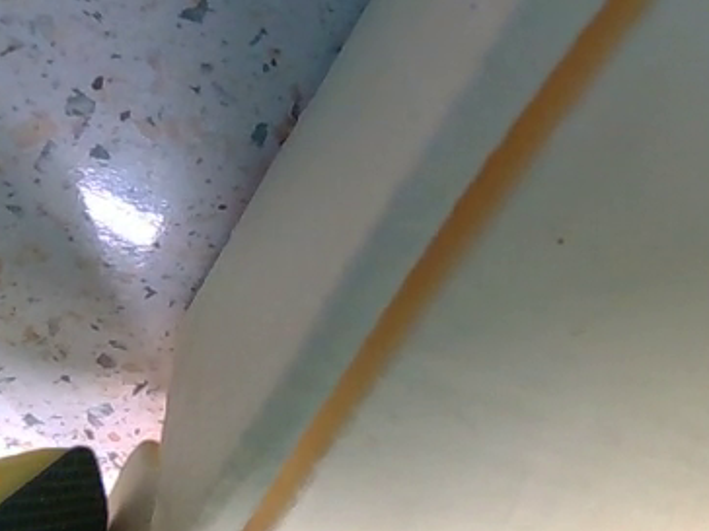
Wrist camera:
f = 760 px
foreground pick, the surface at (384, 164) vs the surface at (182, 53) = surface at (384, 164)
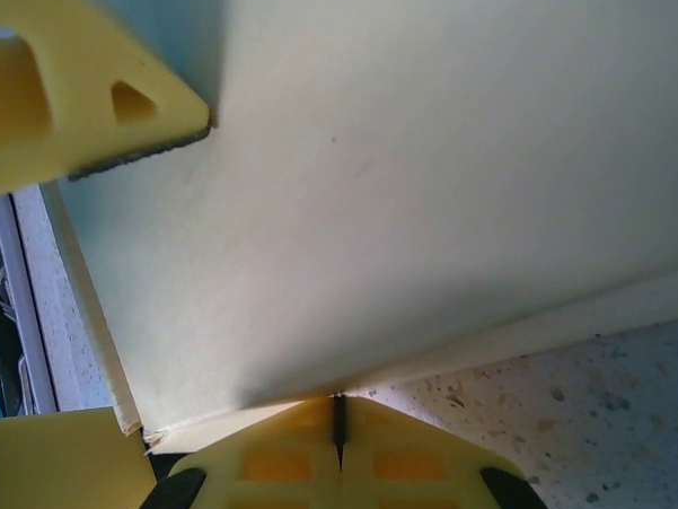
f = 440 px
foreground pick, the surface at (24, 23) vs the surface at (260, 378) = surface at (24, 23)
